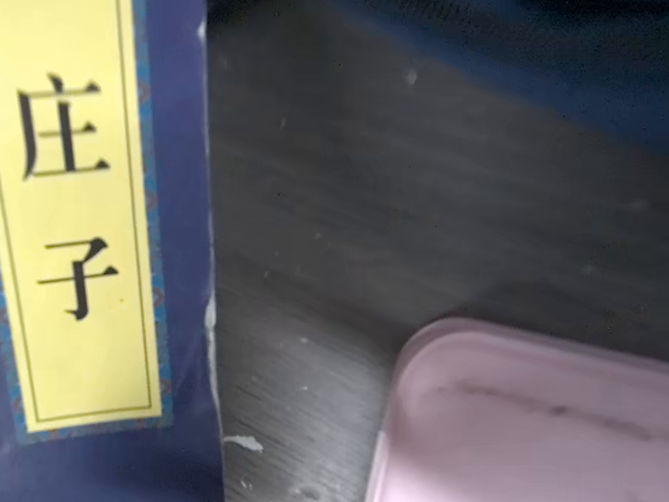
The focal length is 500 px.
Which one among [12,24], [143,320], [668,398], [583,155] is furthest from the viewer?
[583,155]

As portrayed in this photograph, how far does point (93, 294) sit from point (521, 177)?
0.12m

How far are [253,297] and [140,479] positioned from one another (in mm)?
81

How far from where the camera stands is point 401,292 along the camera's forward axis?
168mm

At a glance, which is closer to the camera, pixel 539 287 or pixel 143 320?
pixel 143 320

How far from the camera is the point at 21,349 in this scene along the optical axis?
3.20 inches

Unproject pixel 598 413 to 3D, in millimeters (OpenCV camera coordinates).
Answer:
(56, 35, 136)

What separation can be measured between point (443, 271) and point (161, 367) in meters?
0.10

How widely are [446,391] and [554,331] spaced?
0.146 feet

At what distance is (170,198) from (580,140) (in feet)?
0.39

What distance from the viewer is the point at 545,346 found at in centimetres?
13.7

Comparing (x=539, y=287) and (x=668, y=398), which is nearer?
(x=668, y=398)

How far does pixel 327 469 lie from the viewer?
0.17m

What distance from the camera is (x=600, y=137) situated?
0.534 ft

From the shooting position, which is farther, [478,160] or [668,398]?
[478,160]

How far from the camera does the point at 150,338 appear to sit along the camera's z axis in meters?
0.09

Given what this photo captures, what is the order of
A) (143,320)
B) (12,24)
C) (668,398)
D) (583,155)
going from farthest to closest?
(583,155) > (668,398) > (143,320) > (12,24)

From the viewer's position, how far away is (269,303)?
171 mm

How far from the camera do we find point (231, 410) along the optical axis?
0.17 meters

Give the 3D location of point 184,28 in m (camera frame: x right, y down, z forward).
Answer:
(-0.026, -0.036, 0.084)

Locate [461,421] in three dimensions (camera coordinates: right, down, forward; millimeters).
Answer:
(29, 40, 137)

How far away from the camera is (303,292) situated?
0.559ft

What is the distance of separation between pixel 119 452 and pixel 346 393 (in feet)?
0.29
